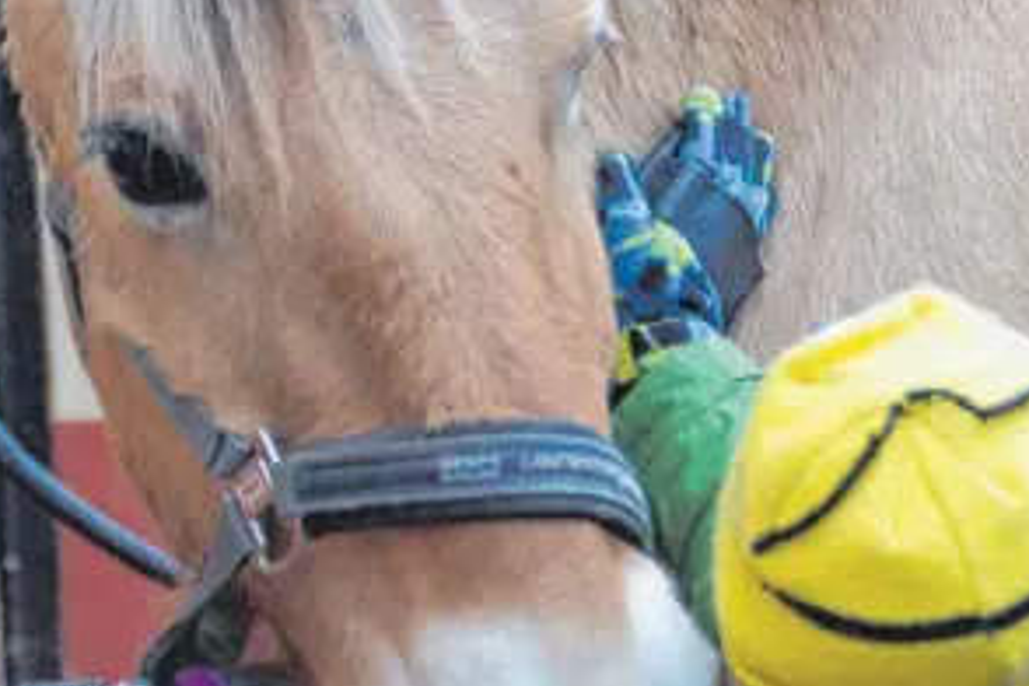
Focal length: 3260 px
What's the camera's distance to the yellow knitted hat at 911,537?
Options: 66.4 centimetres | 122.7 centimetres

122.7 centimetres

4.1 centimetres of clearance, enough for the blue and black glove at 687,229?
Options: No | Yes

No

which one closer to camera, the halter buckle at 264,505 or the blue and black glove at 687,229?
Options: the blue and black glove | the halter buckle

the halter buckle

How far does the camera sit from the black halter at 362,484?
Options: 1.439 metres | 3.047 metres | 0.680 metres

1.439 metres

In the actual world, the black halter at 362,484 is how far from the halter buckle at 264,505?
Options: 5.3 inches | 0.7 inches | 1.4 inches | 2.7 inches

2.7 inches

